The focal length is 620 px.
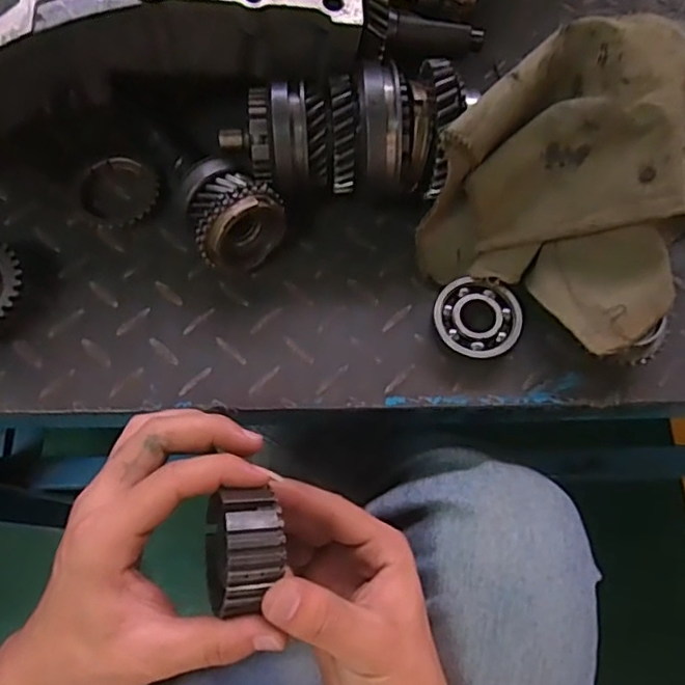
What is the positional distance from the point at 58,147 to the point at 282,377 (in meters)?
0.229

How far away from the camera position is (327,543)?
0.335 metres

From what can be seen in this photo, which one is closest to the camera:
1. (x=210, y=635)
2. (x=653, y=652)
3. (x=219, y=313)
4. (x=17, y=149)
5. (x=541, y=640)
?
(x=210, y=635)

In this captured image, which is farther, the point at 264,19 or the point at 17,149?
the point at 17,149

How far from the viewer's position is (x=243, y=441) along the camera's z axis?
0.294m

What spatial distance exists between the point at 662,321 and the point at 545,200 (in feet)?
0.310

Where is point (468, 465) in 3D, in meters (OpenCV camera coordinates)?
(0.077, 0.075, 0.378)

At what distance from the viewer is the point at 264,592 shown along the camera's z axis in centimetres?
25.9

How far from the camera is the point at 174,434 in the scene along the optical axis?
285 millimetres

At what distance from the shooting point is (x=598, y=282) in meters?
0.351

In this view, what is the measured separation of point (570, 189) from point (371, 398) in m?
0.165

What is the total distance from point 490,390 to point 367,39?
22.5cm

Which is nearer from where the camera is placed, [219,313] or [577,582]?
[577,582]

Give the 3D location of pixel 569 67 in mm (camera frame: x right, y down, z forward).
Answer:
(130, -157, 354)

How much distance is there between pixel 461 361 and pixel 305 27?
211 millimetres

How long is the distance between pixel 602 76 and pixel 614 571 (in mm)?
852

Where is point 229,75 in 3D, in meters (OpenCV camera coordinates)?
(-0.070, -0.167, 0.387)

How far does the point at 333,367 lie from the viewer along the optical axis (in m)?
0.367

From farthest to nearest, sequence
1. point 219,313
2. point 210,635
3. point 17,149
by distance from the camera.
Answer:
1. point 17,149
2. point 219,313
3. point 210,635

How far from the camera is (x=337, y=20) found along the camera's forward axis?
336mm

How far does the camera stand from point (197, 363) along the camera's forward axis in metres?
0.367

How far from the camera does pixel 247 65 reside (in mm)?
384

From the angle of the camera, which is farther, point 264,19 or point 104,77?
point 104,77
